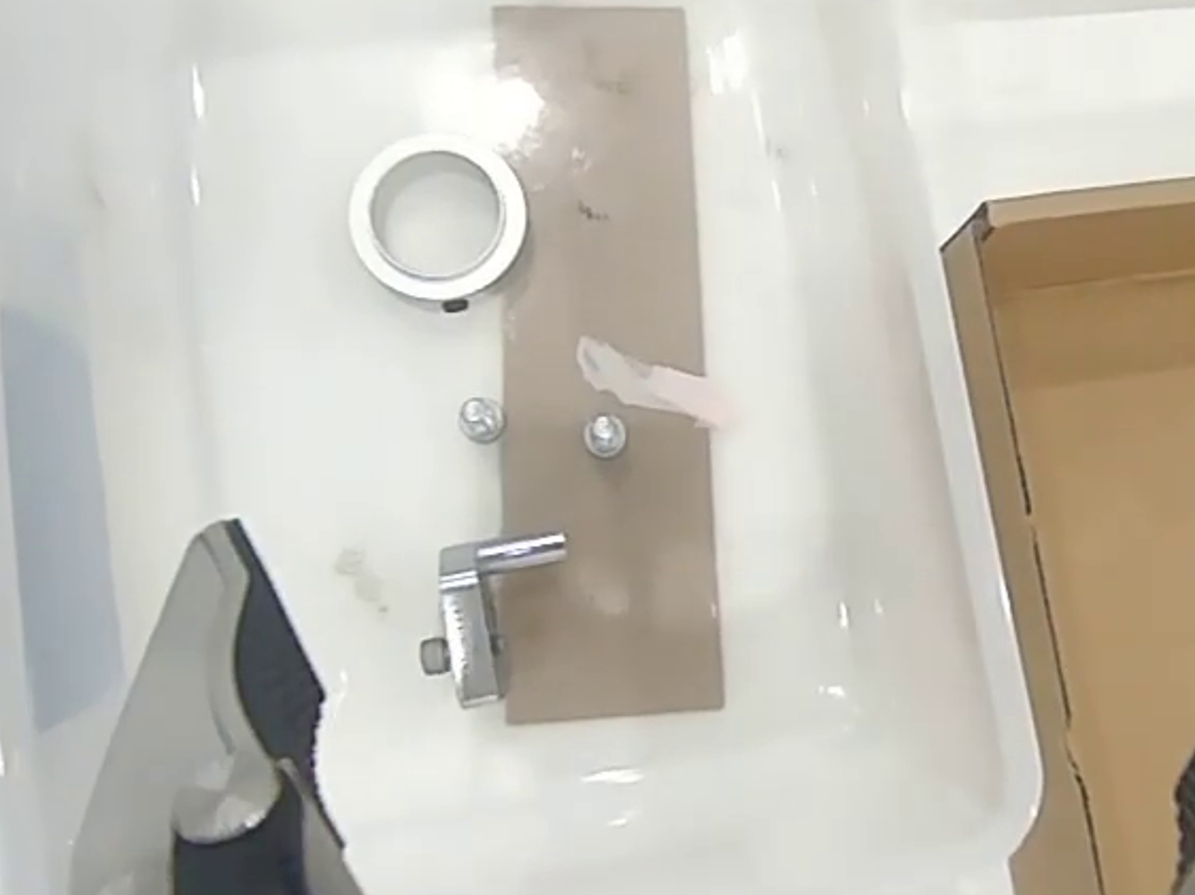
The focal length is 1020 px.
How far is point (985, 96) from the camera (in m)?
0.34
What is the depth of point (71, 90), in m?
0.24
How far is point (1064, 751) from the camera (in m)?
0.25
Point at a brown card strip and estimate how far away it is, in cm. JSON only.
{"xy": [602, 237], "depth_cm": 30.8}
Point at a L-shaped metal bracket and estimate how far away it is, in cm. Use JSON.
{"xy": [468, 606], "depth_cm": 28.6}
